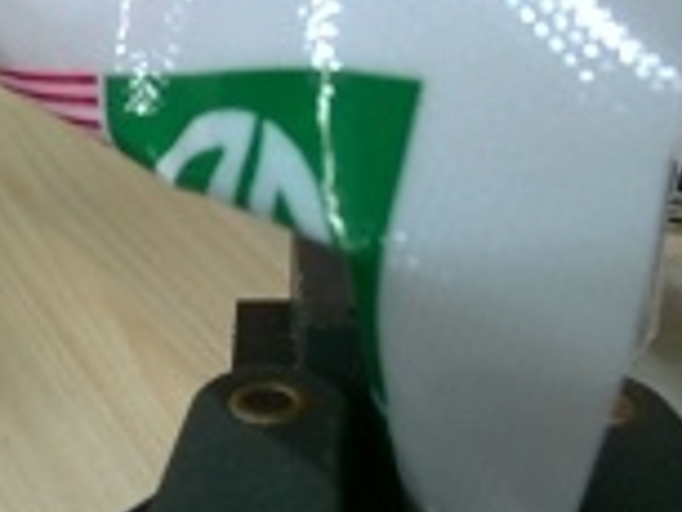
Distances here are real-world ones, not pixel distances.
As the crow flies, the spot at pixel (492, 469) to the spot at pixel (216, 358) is 19.4 cm.
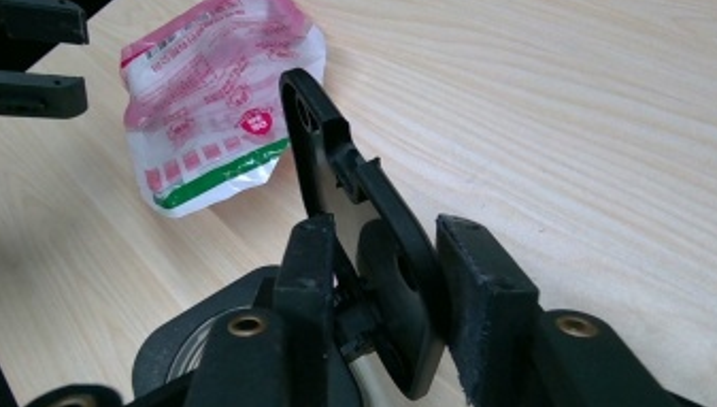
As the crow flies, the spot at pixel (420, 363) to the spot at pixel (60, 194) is 33.9 cm.
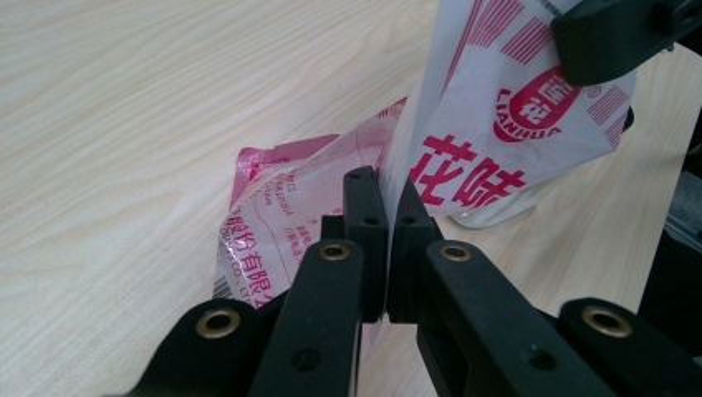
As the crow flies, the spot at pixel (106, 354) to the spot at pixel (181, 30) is 22.8 cm.
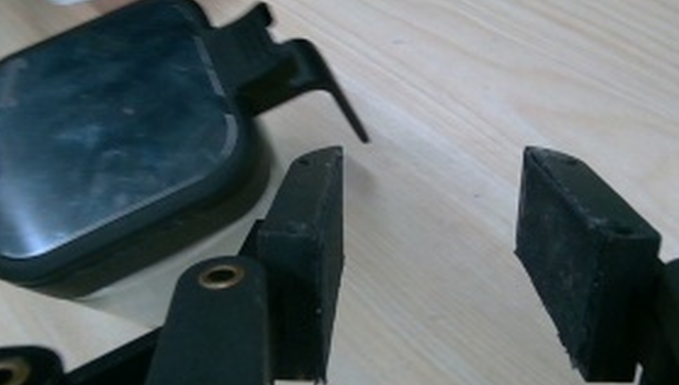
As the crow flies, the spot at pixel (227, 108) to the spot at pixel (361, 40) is 12.6 cm.
